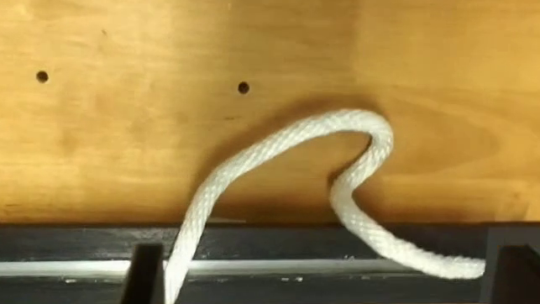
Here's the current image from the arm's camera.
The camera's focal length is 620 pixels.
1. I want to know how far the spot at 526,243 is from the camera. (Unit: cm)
Looks like 51.1 centimeters.
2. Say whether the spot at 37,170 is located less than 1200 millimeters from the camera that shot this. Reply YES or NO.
YES
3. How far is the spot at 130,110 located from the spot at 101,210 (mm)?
They're about 89 millimeters apart.
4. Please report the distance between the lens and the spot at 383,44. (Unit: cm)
Estimated at 50.4 centimeters.
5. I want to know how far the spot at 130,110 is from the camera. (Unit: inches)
It's roughly 19.4 inches from the lens.
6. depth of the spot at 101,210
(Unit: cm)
About 50.7 centimeters.
